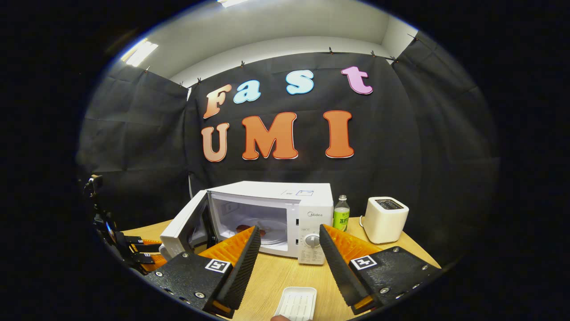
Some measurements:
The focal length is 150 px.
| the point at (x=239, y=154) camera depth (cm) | 83.4 |
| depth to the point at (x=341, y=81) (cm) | 67.6 |
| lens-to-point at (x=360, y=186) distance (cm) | 66.1 |
